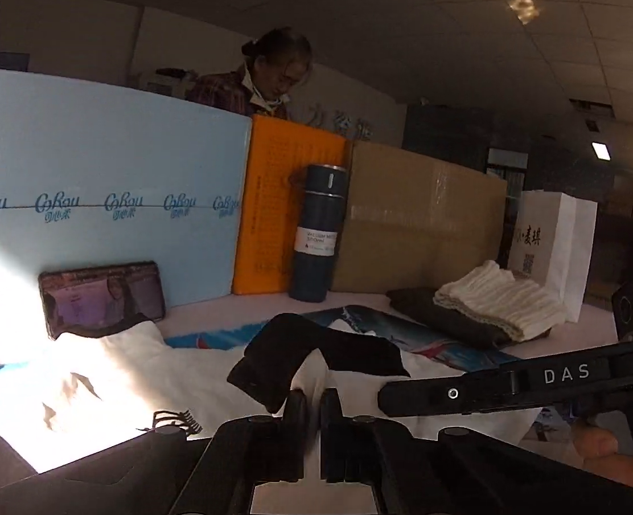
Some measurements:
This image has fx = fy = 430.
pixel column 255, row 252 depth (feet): 2.2
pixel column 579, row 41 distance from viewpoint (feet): 9.1
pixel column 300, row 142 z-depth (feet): 2.3
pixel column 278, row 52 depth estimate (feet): 4.2
